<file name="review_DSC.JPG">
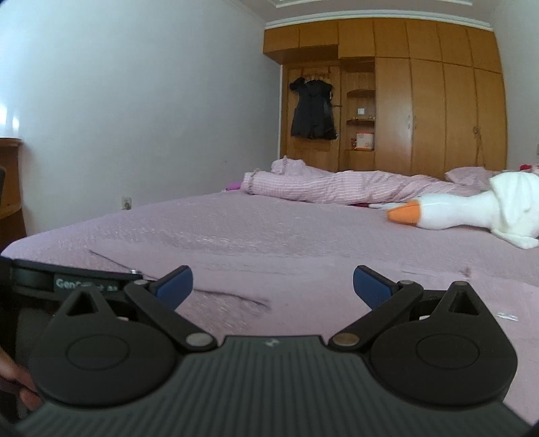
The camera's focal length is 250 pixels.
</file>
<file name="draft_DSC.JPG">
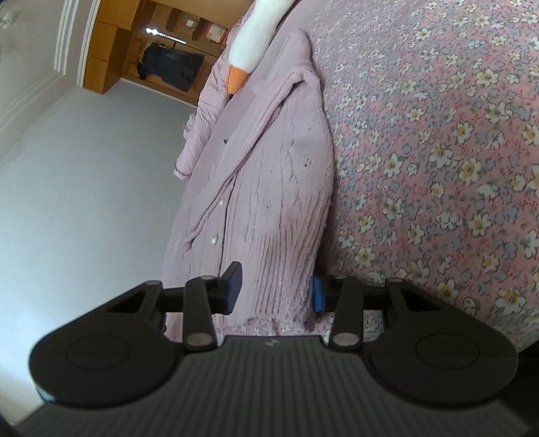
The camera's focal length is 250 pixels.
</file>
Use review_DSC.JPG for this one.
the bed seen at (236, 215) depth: 0.82 m.
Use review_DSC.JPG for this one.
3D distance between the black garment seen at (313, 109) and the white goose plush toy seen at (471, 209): 2.86 m.
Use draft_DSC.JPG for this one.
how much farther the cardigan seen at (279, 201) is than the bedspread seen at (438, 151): 0.12 m.
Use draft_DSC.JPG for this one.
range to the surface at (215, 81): 1.08 m.
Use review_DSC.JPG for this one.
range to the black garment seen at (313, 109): 3.20 m.
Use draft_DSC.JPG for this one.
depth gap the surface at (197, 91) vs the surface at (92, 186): 1.30 m.
